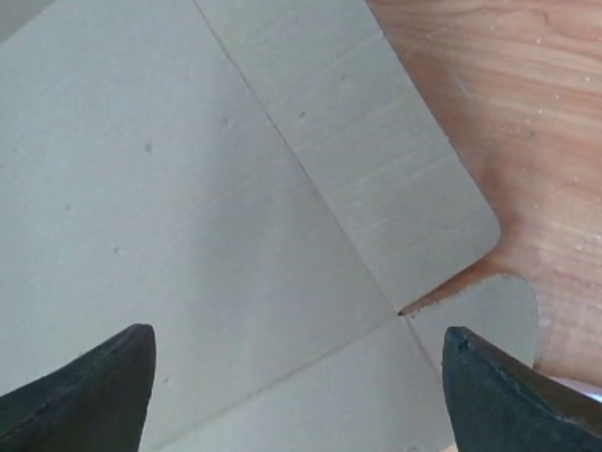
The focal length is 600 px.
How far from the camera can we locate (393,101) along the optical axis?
219mm

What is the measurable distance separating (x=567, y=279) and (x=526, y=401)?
16.8 centimetres

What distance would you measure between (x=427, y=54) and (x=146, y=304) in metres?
0.164

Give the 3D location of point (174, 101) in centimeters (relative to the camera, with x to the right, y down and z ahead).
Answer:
(-5.0, -4.9, 24.3)

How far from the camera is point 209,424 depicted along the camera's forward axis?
280mm

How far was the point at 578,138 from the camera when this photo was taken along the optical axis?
0.810ft

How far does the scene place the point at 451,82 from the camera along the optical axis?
25.9cm

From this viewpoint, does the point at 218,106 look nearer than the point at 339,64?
No

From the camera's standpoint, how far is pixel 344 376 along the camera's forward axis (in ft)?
0.873

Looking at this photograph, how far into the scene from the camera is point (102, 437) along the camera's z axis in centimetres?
11.0

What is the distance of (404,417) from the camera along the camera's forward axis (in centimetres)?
25.9

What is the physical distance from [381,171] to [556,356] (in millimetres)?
107

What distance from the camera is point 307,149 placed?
24.1cm

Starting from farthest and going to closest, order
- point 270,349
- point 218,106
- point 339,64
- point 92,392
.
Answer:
point 270,349
point 218,106
point 339,64
point 92,392

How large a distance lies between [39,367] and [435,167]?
199mm

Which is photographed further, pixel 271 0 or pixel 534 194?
pixel 534 194

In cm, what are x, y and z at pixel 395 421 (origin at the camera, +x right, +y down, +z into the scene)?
(4.2, 8.6, 26.0)

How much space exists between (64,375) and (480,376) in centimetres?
7.9

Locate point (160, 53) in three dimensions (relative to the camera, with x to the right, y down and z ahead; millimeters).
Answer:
(-55, -67, 239)

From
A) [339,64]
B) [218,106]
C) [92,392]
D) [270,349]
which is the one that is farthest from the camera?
[270,349]

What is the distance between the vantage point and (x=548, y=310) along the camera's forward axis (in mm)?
247

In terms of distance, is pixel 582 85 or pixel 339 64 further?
pixel 582 85

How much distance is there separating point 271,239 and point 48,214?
3.77 inches
